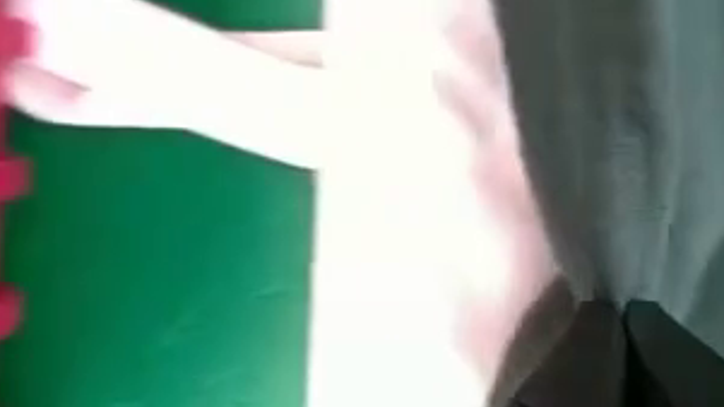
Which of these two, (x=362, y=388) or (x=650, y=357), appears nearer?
(x=650, y=357)

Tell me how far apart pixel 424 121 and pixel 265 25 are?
0.046 metres

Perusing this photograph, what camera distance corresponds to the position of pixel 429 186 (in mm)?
199

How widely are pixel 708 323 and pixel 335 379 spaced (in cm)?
9.6

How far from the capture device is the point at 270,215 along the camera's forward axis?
0.206 metres

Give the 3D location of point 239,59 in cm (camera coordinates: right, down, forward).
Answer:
(-2.9, -3.6, 20.1)

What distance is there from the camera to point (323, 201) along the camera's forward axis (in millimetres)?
203

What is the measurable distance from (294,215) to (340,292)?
23 millimetres

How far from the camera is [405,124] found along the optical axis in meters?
0.198

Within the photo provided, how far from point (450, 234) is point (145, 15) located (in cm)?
9.2

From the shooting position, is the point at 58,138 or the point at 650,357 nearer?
the point at 650,357

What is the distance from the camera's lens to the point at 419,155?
199 mm

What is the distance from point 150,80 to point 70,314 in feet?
0.204

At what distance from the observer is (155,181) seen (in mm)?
208

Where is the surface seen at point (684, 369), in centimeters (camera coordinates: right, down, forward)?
(3.3, 1.7, 7.5)

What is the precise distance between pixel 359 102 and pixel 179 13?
0.049m

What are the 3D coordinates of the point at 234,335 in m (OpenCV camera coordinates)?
(-0.031, 0.034, 0.210)

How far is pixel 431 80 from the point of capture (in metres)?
0.196

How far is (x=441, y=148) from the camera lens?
198mm

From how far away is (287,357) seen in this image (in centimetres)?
20.9
